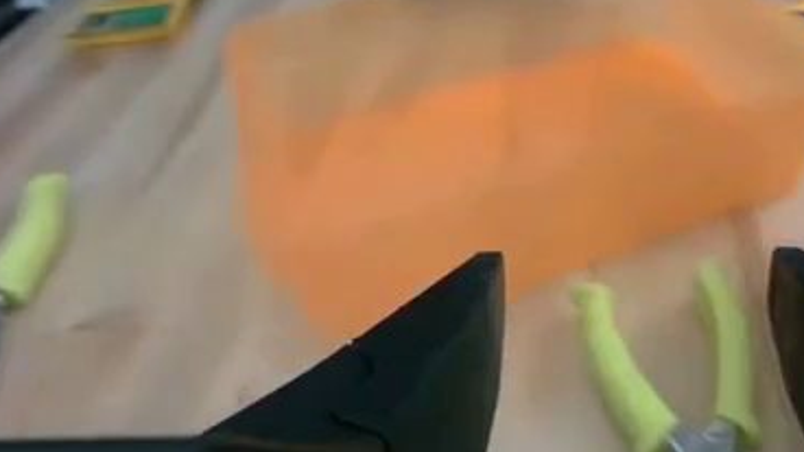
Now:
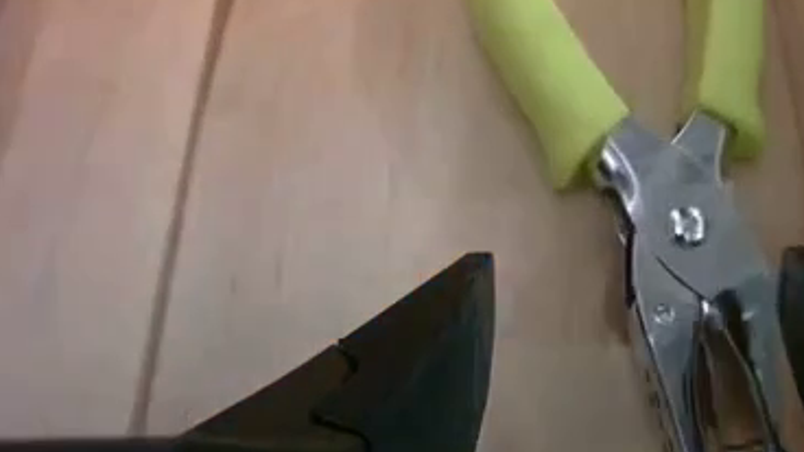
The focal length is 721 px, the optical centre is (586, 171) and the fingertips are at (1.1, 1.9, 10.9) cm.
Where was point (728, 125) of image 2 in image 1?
[736, 426]
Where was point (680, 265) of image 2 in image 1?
out of view
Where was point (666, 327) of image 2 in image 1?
out of view
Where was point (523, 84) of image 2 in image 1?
[618, 409]
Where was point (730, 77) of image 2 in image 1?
[734, 398]
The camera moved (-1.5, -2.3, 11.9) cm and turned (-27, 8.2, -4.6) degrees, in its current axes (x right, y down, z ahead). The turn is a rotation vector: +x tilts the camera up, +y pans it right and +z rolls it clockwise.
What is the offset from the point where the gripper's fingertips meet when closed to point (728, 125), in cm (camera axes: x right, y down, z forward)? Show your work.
In image 1: (736, 426)
Lens distortion: small
Corrected for the turn = (736, 426) rotated by (27, -8.2, 4.6) degrees = (618, 81)
Disparity in x = 618 - 728 = -110 px
Pixels from centre = 618 - 586 = 32 px
Depth = (focal length × move right - pixels from centre × move ahead) / disparity = (721 × (-1.5) - 32 × 11.9) / (-110) = (-1081.5 - 380.8) / (-110) = -1462.3 / (-110) = 13.3 cm
Right of the camera = (x - centre x) × depth / focal length = (728 - 586) × 13.3 / 721 = 2.6 cm
Down from the camera = (y - centre y) × depth / focal length = (125 - 171) × 13.3 / 721 = -0.8 cm
From the fingertips = (right, down, depth) - fingertips = (2.6, -0.8, 13.3) - (1.1, 1.9, 10.9) = (1.5, -2.7, 2.4) cm
Is that point where the fingertips would close? no
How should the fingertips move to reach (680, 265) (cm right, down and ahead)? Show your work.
In image 1: out of view, so can't triangulate
Estimated depth ≈ 12.9 cm
Right of the camera = (x - centre x) × depth / focal length = (680 - 586) × 12.9 / 721 = 1.7 cm
Down from the camera = (y - centre y) × depth / focal length = (265 - 171) × 12.9 / 721 = 1.7 cm
From the fingertips = (right, down, depth) - fingertips = (1.7, 1.7, 12.9) - (1.1, 1.9, 10.9) = (0.6, -0.2, 2.0) cm
Is that point where the fingertips would close? no
